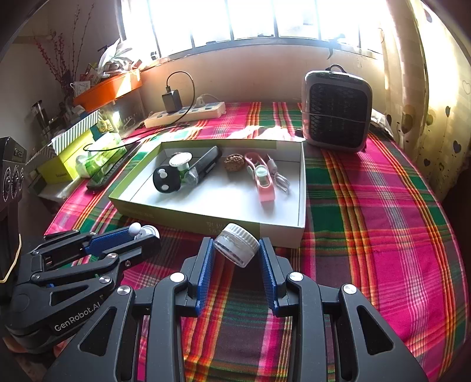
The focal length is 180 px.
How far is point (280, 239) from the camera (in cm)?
15.7
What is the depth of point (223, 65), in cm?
47.7
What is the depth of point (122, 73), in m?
0.408
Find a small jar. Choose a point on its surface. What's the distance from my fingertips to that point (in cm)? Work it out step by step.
Where the fingertips would meet: at (235, 246), depth: about 12.9 cm
Small jar: at (235, 248), depth: about 10.8 cm
Forward = object depth - fingertip depth = 10.8 - 12.9 = -2.1 cm
Right of the fingertips: about 0.0 cm
Down from the fingertips: about -0.5 cm
Straight-line distance = sqrt(forward^2 + right^2 + down^2) = sqrt((-2.1)^2 + 0.0^2 + (-0.5)^2) = 2.2 cm
